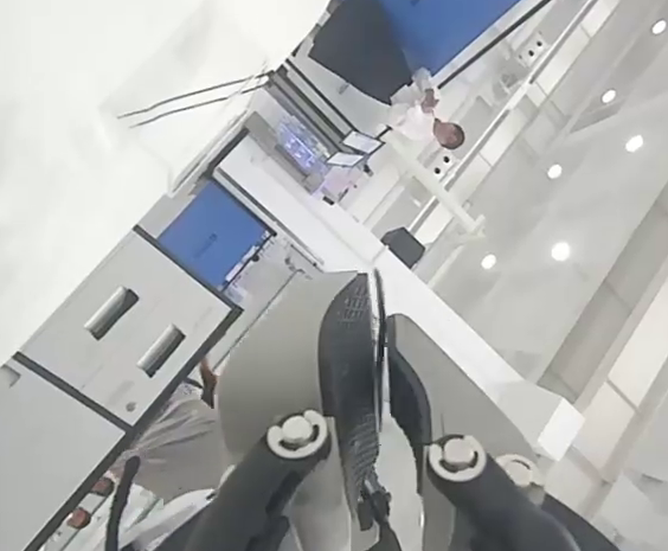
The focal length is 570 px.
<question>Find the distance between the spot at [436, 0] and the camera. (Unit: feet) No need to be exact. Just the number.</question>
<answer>8</answer>
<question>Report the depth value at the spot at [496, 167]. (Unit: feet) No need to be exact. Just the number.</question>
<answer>16</answer>
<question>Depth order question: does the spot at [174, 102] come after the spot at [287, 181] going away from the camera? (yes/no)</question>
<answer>no</answer>
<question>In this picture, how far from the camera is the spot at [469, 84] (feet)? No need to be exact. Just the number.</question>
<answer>15</answer>
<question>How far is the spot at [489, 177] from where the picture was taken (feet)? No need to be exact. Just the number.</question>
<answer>16</answer>
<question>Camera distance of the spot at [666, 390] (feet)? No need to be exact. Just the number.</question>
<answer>11</answer>
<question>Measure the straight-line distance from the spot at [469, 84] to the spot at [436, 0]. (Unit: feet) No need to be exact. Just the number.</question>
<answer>8</answer>
